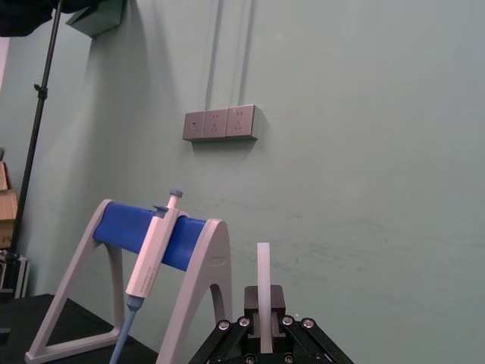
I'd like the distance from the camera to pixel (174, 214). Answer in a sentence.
The estimated depth of pixel (174, 214) from the camera is 40.0 cm.
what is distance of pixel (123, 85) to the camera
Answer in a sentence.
From the lens, pixel (123, 85) is about 124.4 cm away.
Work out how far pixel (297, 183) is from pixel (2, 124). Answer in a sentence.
In the real scene, pixel (297, 183) and pixel (2, 124) are separated by 229.9 cm, point to point.
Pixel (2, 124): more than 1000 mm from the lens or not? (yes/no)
yes
